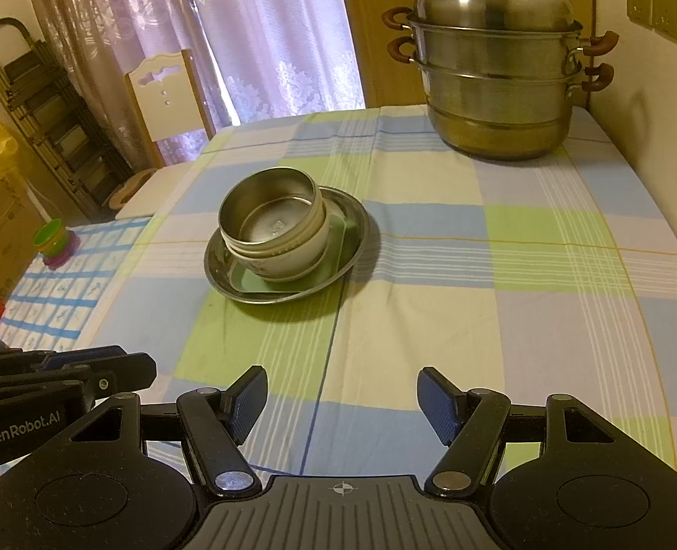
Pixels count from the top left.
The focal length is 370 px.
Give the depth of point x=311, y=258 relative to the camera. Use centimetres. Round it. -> 42cm.
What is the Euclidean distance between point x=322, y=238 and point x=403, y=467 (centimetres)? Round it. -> 25cm.
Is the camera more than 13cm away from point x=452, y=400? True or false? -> False.
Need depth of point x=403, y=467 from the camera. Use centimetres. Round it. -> 28cm.
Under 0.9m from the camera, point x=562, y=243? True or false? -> True.
